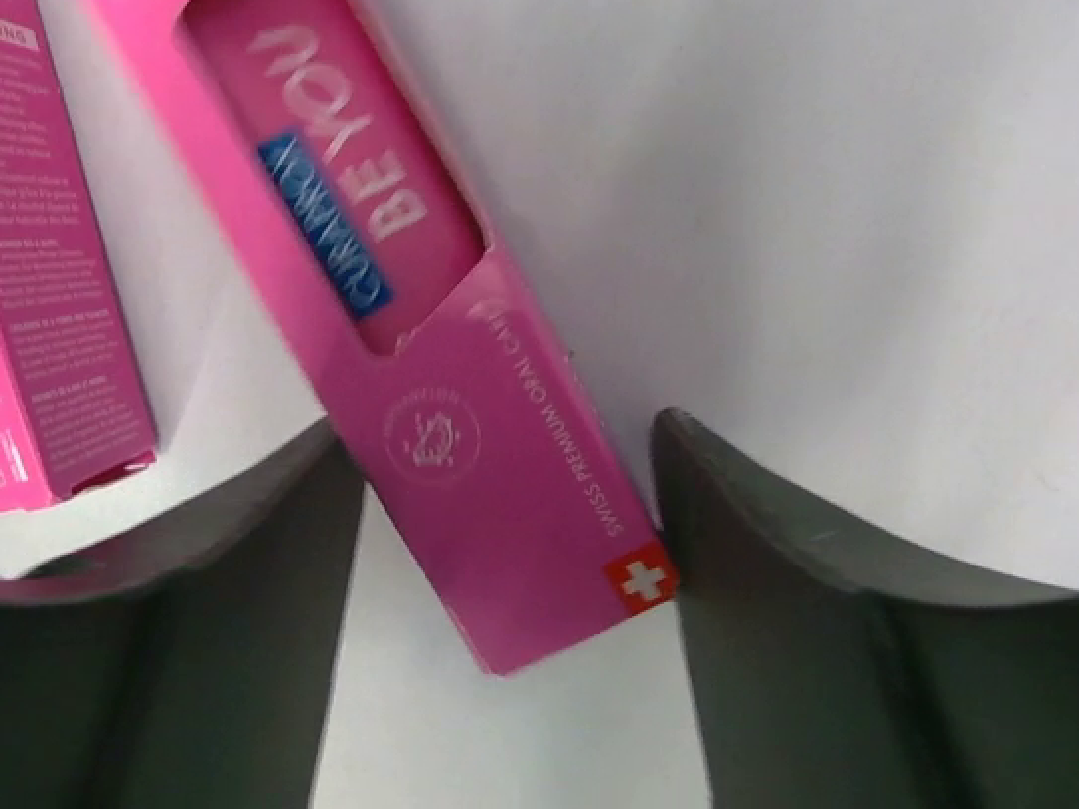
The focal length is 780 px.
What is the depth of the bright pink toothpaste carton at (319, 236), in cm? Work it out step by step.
Physical size ≈ 3.4 cm
Edges: (250, 277), (446, 163)
Size in the image = √((446 − 250)² + (277 − 163)²) = 227 px
Distance from the camera = focal length × physical size ÷ size in the image = 780 × 3.4 ÷ 227 = 11.7 cm
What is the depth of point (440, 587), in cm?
12.3
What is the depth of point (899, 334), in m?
0.15
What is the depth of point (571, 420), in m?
0.12
